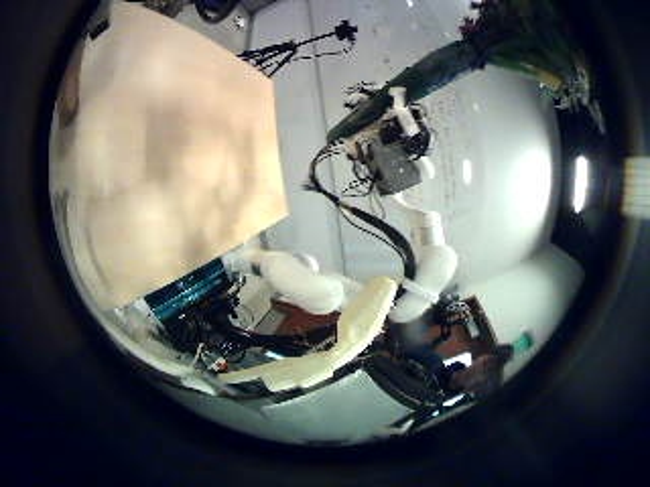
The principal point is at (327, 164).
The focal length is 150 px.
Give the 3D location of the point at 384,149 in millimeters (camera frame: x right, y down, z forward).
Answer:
(75, -20, 193)

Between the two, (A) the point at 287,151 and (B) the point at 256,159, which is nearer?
(B) the point at 256,159

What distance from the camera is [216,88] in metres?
0.443

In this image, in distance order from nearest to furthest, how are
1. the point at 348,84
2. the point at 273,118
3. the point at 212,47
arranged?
the point at 212,47, the point at 273,118, the point at 348,84

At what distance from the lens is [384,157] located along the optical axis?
7.42 inches

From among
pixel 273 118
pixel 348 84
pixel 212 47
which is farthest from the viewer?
pixel 348 84

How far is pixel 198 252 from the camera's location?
0.308 m

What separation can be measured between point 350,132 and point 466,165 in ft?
3.941

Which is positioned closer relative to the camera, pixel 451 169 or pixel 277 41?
pixel 451 169

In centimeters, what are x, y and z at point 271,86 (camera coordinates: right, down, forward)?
(-32.8, -45.8, 80.7)

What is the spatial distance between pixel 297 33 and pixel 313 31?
0.188 m

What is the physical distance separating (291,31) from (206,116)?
1.583 m

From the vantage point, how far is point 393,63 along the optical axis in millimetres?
1029

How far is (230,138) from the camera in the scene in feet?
1.664

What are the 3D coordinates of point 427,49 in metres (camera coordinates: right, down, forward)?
(0.833, -0.957, 0.928)

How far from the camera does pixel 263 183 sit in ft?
2.172

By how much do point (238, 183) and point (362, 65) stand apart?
1.221m

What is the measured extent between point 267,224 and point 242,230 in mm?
153

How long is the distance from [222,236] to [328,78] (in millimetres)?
1292

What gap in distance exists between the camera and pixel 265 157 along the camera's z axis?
0.703 m

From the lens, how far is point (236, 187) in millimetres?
510

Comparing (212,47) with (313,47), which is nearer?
(212,47)

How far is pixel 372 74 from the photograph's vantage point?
1.085 metres
